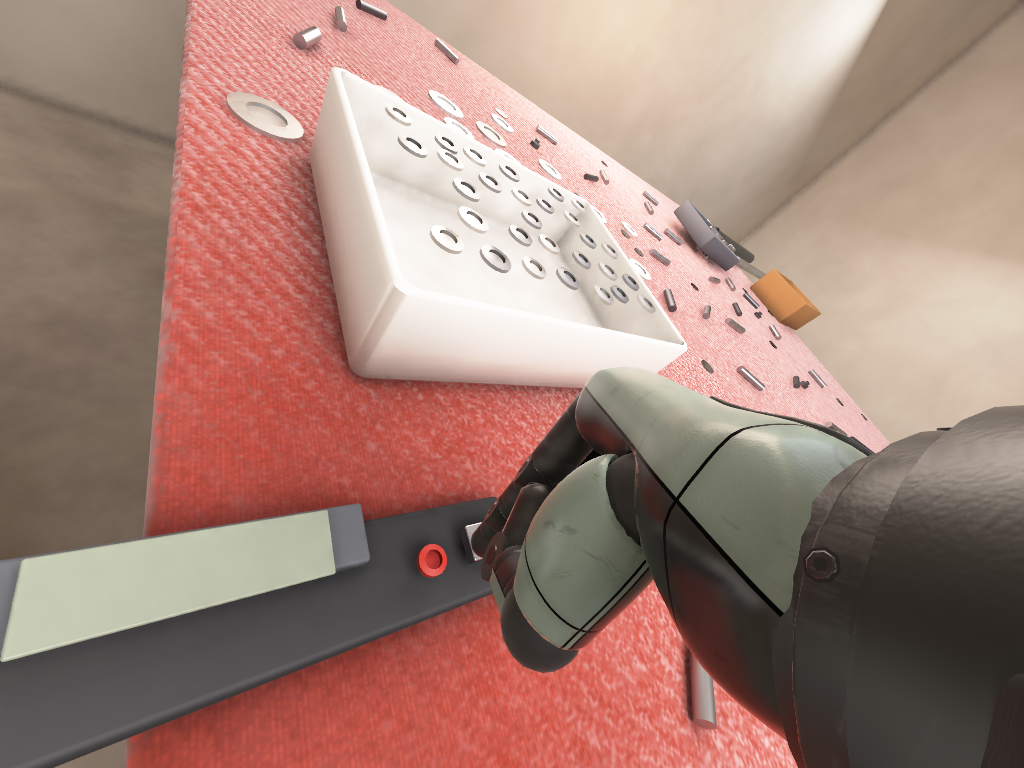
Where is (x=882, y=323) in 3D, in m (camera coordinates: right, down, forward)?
(2.245, -0.367, 2.353)

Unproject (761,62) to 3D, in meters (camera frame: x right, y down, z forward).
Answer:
(1.149, -1.481, 1.789)

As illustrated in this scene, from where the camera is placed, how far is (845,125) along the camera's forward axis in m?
2.317

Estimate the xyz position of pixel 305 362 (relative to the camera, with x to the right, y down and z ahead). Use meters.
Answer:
(-0.139, -0.014, 0.261)

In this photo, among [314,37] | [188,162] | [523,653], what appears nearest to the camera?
[523,653]

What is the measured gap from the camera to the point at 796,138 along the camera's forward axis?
2.269 m

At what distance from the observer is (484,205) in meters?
0.510

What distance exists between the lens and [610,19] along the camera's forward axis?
143.6 cm

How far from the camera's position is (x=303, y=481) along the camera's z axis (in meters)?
0.218

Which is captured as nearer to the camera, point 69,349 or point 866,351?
point 69,349

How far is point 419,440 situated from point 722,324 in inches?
37.87

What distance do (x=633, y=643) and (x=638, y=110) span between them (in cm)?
213.5

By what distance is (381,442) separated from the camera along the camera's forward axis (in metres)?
0.259

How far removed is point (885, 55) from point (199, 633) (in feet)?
10.746

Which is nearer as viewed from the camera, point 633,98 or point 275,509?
point 275,509

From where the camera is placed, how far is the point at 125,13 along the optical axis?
3.402ft

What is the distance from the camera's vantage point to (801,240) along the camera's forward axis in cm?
267.9

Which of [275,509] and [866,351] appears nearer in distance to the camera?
[275,509]

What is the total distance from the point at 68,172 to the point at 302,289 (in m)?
1.357

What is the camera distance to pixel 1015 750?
23 mm

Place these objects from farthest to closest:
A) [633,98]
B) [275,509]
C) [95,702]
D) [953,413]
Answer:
[953,413] → [633,98] → [275,509] → [95,702]

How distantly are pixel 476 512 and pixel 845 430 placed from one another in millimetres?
1301

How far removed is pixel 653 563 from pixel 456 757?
0.635ft
